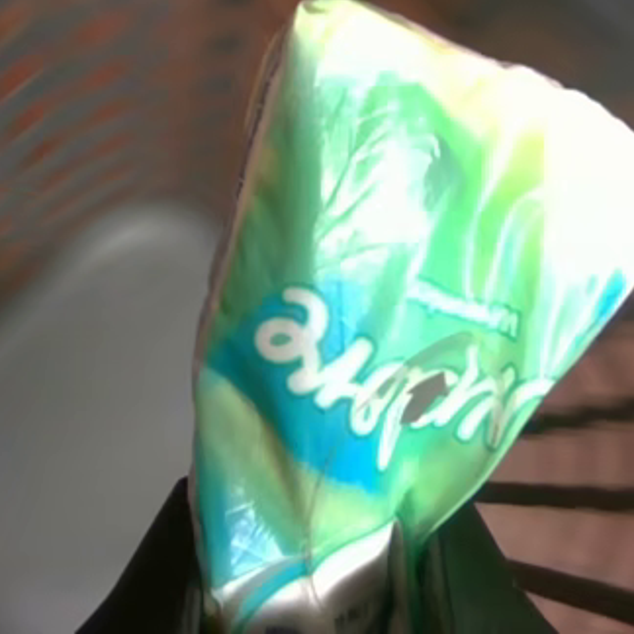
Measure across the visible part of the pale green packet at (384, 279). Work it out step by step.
Actual size ≈ 6.2 cm
Opposite edges: (202, 564), (521, 67)
Size in pixels = √((521 − 202)² + (564 − 67)²) = 591 px
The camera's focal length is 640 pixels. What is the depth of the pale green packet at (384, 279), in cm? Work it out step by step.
Distance from the camera = focal length × actual size ÷ size in pixels = 640 × 6.2 ÷ 591 = 6.7 cm
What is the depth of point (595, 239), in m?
0.069
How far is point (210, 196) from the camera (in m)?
0.329
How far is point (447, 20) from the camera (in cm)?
17.7
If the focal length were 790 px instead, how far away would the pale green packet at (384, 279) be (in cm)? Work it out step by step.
Distance from the camera = focal length × actual size ÷ size in pixels = 790 × 6.2 ÷ 591 = 8.3 cm
